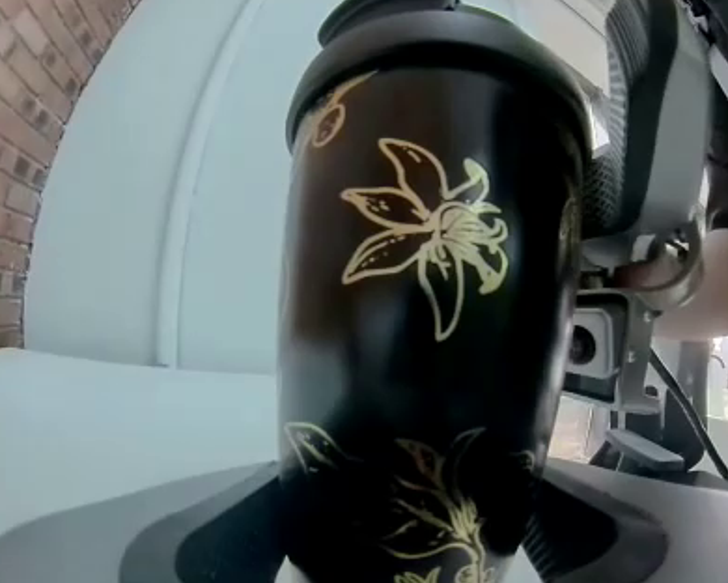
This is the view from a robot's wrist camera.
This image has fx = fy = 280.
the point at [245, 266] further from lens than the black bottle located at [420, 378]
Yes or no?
Yes.
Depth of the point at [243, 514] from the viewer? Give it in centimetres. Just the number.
6.8
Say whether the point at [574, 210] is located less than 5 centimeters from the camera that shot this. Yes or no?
No.
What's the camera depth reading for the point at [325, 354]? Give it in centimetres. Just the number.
7.0
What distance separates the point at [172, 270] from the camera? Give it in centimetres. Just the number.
51.6
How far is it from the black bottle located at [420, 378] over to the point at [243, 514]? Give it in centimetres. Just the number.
6.9
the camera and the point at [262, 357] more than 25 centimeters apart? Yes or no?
Yes.
